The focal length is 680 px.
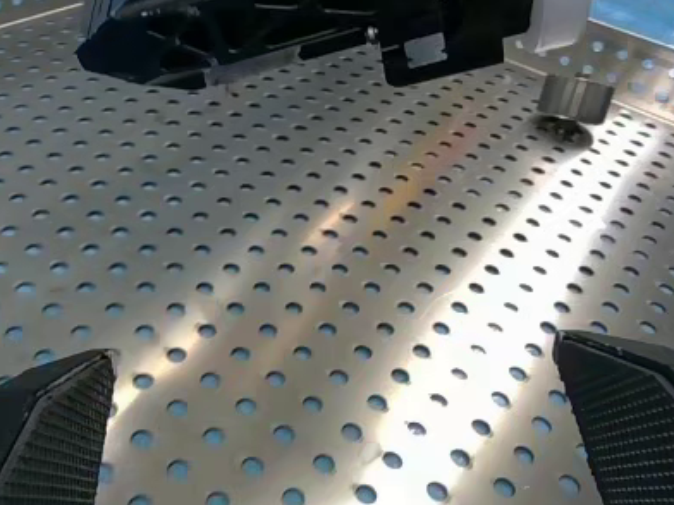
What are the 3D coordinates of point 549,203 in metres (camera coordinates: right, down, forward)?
(0.100, -0.023, 0.336)

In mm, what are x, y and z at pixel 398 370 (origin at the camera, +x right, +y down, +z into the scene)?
(21, 43, 245)

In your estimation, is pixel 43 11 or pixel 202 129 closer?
pixel 202 129

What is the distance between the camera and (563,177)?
0.356 meters

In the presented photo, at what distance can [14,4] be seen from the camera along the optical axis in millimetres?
395

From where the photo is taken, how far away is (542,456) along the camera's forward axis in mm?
228

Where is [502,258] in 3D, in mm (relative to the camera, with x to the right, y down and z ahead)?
(70, 3, 298)

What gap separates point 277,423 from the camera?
0.216 metres

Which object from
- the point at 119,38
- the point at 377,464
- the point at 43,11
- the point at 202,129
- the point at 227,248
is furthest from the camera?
the point at 43,11

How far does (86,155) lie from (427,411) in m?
0.189

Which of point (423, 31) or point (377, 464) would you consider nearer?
point (423, 31)

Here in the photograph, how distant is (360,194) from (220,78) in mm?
146

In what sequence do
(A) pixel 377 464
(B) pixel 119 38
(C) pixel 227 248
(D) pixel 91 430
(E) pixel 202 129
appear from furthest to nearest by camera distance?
(E) pixel 202 129 → (C) pixel 227 248 → (A) pixel 377 464 → (B) pixel 119 38 → (D) pixel 91 430

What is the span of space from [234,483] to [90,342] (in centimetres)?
7.4

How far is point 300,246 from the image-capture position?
0.279m

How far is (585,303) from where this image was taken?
28.9 cm

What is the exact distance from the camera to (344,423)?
22.1 centimetres

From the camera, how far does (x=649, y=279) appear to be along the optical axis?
1.004 feet

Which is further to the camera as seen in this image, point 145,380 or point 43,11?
point 43,11

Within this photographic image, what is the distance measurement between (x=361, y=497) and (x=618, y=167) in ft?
0.821

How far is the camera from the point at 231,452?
0.672 ft

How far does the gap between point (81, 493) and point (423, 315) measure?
0.628 feet

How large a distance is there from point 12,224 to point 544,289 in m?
0.219
